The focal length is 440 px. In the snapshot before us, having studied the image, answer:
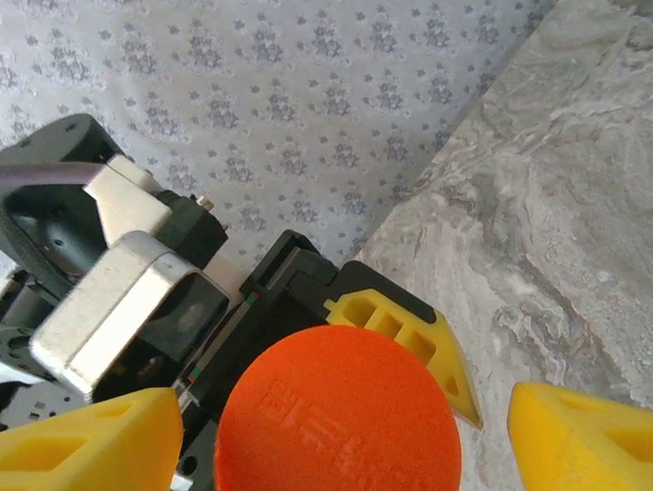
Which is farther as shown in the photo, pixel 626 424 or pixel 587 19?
pixel 587 19

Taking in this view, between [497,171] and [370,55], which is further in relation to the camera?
[370,55]

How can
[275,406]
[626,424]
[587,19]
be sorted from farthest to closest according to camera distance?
[587,19] → [275,406] → [626,424]

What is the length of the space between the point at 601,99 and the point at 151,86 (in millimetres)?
567

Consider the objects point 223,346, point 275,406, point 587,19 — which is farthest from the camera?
point 587,19

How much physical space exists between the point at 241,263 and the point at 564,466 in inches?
28.25

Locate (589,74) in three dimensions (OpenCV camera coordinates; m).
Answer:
(0.308, -0.200, 0.501)

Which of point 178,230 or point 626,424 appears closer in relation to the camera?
point 626,424

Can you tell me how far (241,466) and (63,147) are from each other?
16.8 cm

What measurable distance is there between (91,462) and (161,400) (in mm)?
22

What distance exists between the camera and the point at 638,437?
0.229 ft

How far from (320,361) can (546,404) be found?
45 millimetres

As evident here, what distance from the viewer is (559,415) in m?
0.074

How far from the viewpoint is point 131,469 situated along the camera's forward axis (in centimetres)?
7.5

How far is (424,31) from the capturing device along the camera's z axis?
66.6cm

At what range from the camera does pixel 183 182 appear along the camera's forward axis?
2.244 ft

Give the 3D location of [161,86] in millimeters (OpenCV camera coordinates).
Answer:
(-230, -222, 621)

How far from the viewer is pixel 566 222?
1.424ft

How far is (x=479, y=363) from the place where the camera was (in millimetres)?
438

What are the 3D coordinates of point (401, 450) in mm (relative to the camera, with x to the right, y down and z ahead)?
(15, 41, 88)

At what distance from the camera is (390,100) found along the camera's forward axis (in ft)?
2.299

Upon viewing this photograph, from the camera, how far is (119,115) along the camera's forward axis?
0.624m

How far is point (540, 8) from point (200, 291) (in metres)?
0.773
